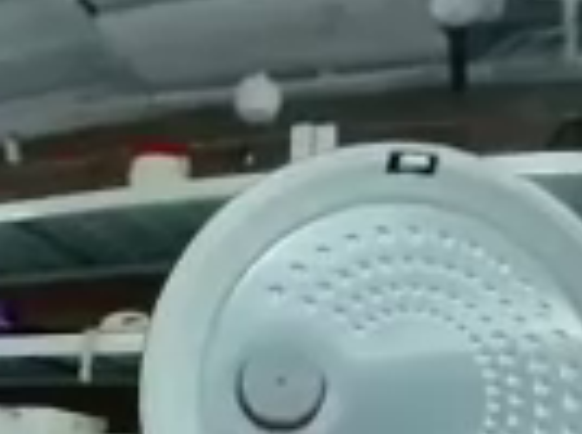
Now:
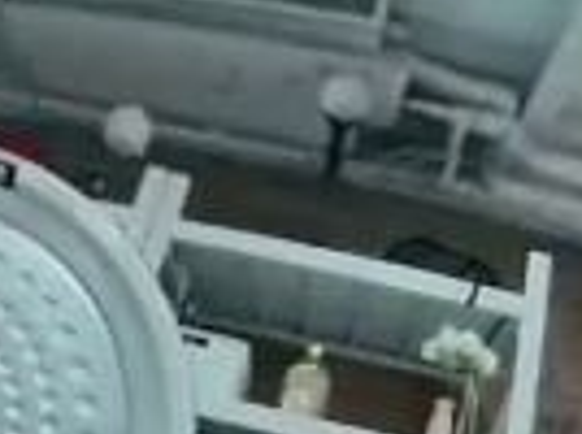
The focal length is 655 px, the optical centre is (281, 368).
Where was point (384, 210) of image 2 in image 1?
[519, 101]
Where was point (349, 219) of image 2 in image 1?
[490, 120]
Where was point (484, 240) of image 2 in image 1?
out of view
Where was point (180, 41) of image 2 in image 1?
out of view
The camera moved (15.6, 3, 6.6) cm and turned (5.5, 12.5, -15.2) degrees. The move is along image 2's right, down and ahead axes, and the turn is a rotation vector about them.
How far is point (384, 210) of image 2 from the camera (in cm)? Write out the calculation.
In image 1: (519, 101)
Lens distortion: too large to triangulate
Estimated depth ≈ 231.8 cm
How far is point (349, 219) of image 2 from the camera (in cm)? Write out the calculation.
In image 1: (490, 120)
Lens distortion: too large to triangulate
Estimated depth ≈ 229.6 cm
